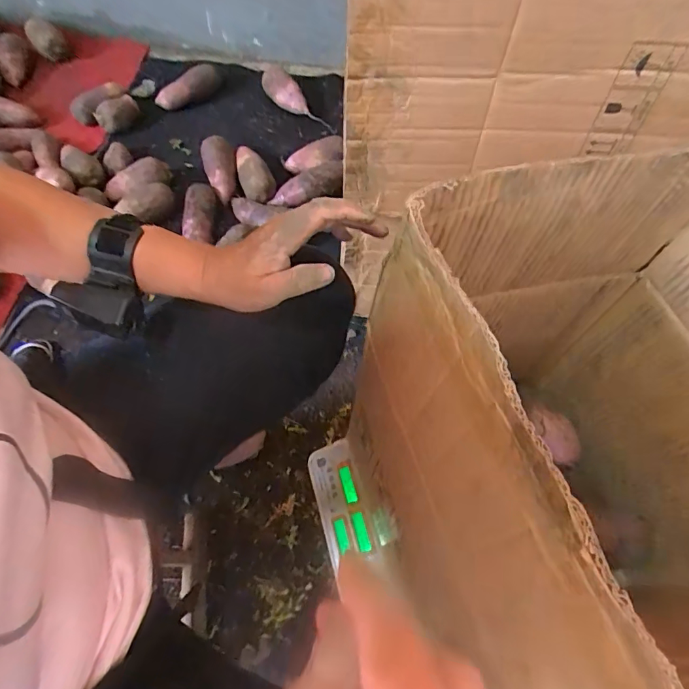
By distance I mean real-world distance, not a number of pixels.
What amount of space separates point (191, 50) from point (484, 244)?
1.125 metres

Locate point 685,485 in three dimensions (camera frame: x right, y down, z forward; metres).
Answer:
(0.376, 0.155, 0.507)

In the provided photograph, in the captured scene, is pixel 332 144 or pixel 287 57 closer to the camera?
pixel 332 144

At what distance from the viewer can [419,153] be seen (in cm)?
56.1

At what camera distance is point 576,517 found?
208mm

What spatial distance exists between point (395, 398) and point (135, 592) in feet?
0.818

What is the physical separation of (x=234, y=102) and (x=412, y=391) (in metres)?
1.014

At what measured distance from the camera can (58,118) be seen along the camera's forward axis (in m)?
1.026

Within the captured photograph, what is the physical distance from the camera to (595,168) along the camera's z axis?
0.340 m

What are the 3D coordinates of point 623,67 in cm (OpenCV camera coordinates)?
(29.4, -29.2, 48.5)

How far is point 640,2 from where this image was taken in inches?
16.62

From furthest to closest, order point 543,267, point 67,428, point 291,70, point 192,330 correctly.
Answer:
point 291,70, point 543,267, point 192,330, point 67,428

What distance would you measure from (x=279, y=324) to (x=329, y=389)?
1.407 ft

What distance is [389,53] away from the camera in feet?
1.520

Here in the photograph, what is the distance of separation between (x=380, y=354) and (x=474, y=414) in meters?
0.164

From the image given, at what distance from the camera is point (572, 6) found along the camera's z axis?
1.399 ft

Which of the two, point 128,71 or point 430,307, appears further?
point 128,71

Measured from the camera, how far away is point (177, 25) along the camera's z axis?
3.717 feet

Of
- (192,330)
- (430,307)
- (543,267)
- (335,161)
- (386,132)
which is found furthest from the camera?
(335,161)

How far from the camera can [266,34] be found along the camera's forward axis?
1099 millimetres

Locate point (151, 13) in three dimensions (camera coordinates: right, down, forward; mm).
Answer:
(-465, -801, 1114)

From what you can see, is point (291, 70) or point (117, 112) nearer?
point (117, 112)

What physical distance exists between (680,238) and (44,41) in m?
1.314
